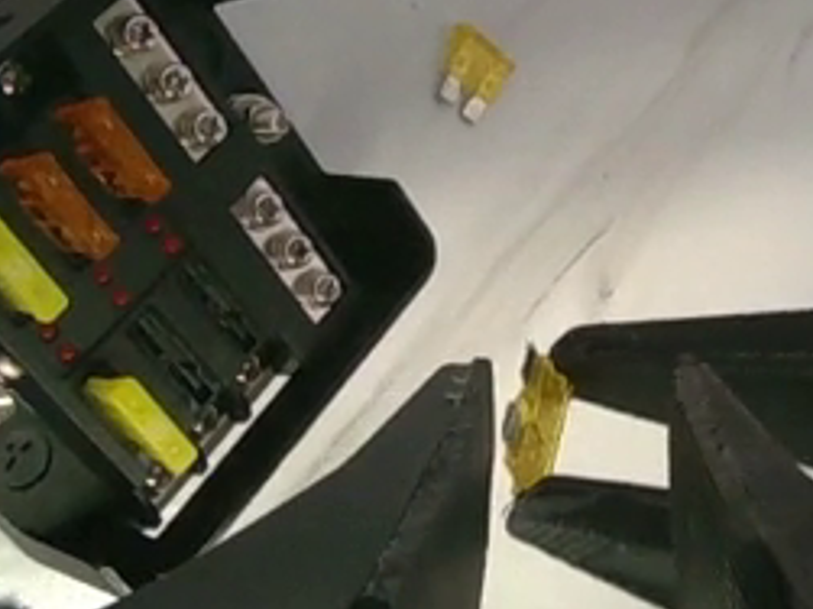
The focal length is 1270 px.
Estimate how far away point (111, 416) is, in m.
0.204
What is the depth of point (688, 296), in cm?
37.8
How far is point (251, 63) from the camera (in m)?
0.257
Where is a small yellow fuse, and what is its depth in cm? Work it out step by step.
Location: (532, 422)
Opposite edges: (516, 493), (549, 361)
Span in the image = sqrt((549 - 516)**2 + (493 - 361)**2) = 136 px
True span ~ 1.9 cm
Distance = focal length * true span / span in the image = 1270 * 1.9 / 136 = 17.7 cm
